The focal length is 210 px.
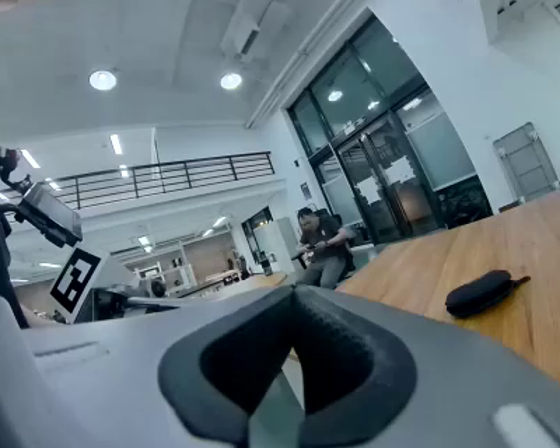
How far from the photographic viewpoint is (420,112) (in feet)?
9.150

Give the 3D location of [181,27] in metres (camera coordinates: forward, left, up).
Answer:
(2.864, 2.036, 3.673)

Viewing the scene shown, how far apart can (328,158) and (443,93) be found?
9.290 feet

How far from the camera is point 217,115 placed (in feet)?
17.463

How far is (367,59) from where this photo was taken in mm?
3124

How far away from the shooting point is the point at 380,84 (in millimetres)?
3140

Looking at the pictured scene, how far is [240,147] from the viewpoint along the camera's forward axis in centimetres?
549.3

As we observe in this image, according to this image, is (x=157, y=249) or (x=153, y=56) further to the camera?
(x=157, y=249)

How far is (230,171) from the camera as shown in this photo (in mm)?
5162

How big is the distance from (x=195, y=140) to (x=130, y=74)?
219.3 centimetres

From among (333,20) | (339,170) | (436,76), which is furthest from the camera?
(339,170)

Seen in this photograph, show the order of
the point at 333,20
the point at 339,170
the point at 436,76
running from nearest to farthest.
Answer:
1. the point at 436,76
2. the point at 333,20
3. the point at 339,170

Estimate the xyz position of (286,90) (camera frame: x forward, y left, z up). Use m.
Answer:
(4.515, -0.112, 3.233)

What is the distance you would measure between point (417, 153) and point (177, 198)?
4.725 meters

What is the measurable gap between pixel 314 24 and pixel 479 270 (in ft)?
15.883

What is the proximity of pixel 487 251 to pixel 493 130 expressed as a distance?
2.784m

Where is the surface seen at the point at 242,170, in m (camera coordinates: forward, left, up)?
(5.316, 0.971, 1.366)

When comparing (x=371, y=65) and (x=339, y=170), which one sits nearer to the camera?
(x=371, y=65)

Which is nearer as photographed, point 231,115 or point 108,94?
point 108,94

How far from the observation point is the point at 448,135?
2.544 metres

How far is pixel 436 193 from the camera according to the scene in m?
3.044

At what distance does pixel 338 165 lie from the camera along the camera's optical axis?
4530 millimetres

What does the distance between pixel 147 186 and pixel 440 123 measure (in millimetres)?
5774
